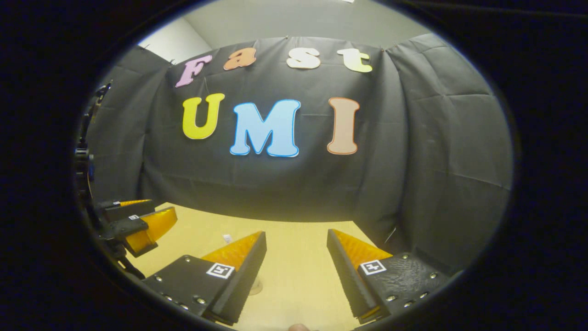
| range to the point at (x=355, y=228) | 24.7 inches |
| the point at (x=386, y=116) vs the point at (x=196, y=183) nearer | the point at (x=386, y=116) |
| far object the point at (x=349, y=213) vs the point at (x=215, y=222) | the point at (x=349, y=213) |
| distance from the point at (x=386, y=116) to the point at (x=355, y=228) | 26.4 inches |
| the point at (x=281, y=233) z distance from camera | 23.2 inches |
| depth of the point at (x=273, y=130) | 26.8 inches |
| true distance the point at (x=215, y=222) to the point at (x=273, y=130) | 23.0 inches |
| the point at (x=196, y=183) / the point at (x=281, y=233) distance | 23.2 inches |
